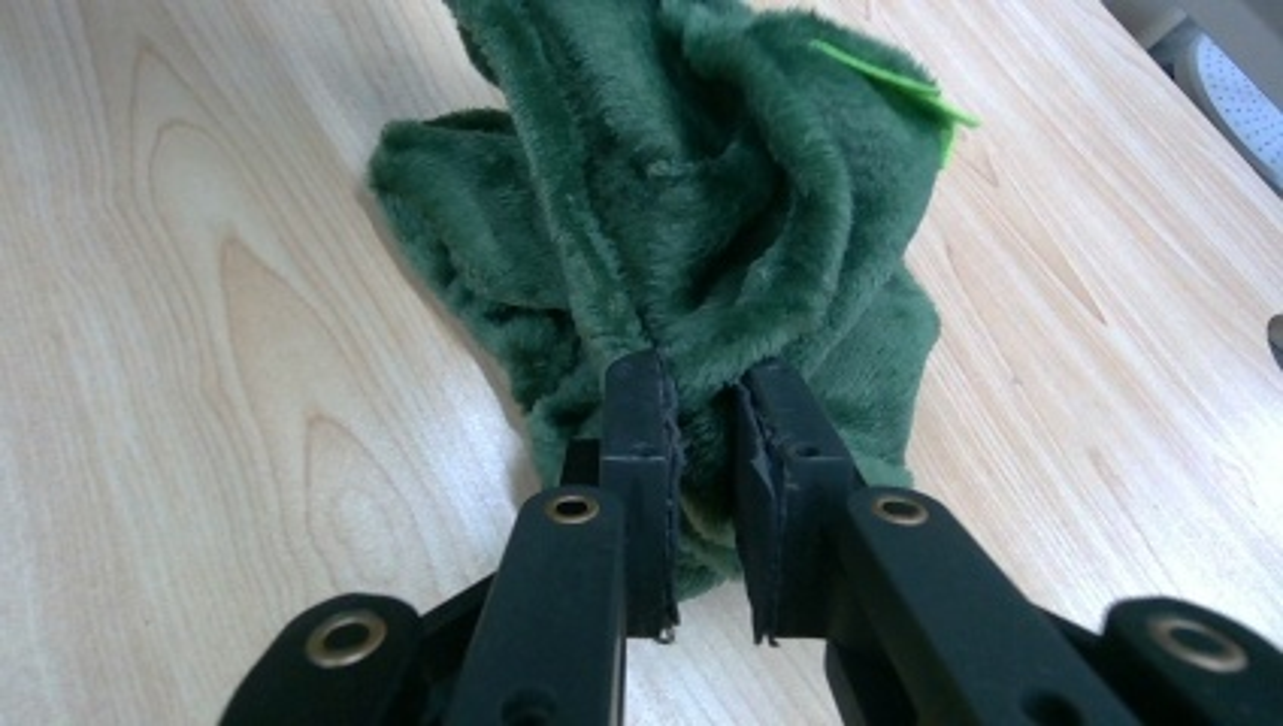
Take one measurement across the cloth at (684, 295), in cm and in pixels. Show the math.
Actual span: about 13.3 cm
Edges: (413, 265), (936, 324)
Span in pixels = sqrt((936 - 413)^2 + (324 - 265)^2) = 526 px
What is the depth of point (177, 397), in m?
0.155
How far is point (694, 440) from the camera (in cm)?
9.7
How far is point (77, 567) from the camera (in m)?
0.136
